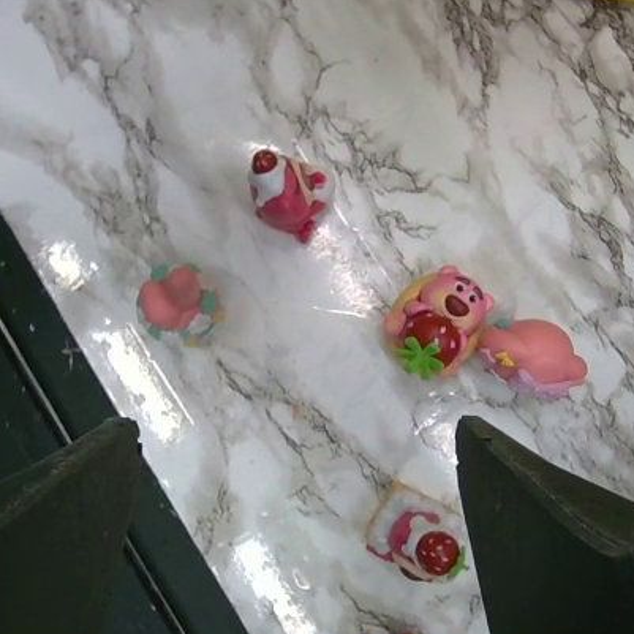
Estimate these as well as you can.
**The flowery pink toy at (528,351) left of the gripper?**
No

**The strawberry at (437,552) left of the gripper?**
No

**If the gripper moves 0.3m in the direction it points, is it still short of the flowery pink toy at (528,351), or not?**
No

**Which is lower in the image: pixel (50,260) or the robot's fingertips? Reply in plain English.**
In the image, the robot's fingertips appear lower than pixel (50,260).

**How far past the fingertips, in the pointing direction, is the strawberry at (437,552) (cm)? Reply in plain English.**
Along where the gripper points, the separation between its tips and the strawberry at (437,552) is 3.6cm.

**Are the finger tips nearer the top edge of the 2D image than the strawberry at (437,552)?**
Yes.

